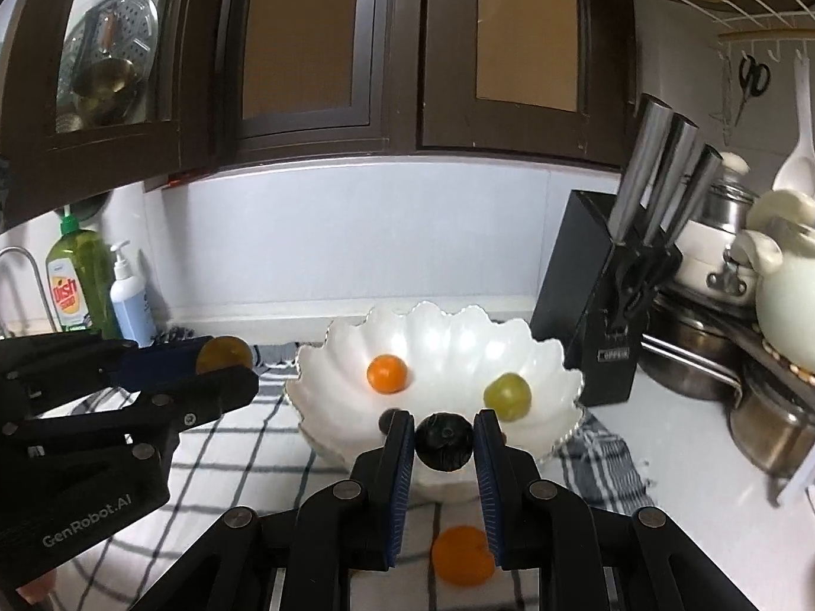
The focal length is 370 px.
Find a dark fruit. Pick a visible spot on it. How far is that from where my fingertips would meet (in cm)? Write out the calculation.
Where the fingertips would meet: at (446, 422), depth: about 12.9 cm
Dark fruit: at (443, 437), depth: about 11.9 cm
Ahead = object depth - fingertip depth = 11.9 - 12.9 = -1.0 cm
Right of the fingertips: about -0.1 cm
Down from the fingertips: about 0.2 cm
Total distance = sqrt(ahead^2 + right^2 + down^2) = sqrt((-1.0)^2 + (-0.1)^2 + 0.2^2) = 1.0 cm
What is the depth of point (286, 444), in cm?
32.6
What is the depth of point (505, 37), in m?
0.42
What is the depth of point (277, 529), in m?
0.06
